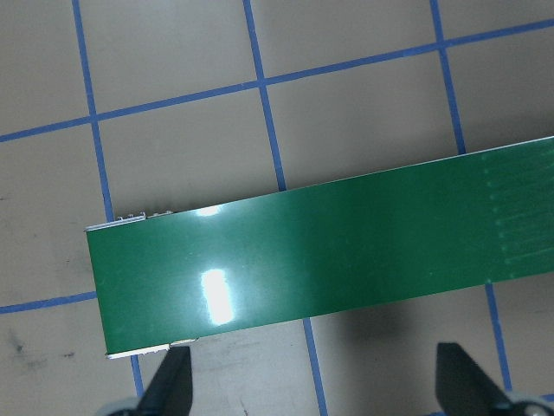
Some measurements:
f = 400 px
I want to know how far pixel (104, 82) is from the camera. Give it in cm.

55.9

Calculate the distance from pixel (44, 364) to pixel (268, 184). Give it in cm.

40.1

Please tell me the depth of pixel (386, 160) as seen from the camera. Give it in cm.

53.2

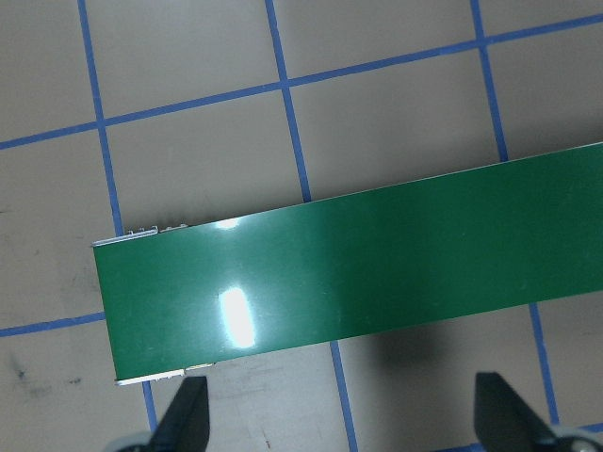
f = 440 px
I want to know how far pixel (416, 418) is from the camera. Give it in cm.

52.5

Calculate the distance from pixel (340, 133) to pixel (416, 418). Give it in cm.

35.9

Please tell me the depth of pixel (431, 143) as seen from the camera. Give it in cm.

52.9

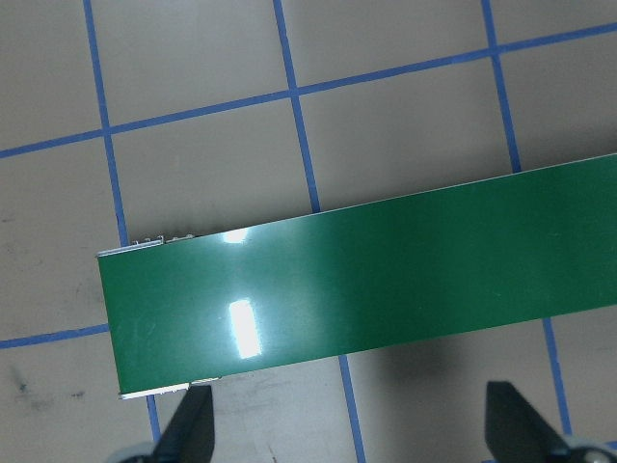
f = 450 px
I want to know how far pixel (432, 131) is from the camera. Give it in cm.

53.3

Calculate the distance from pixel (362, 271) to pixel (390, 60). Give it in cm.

26.3

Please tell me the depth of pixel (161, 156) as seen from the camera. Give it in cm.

55.4

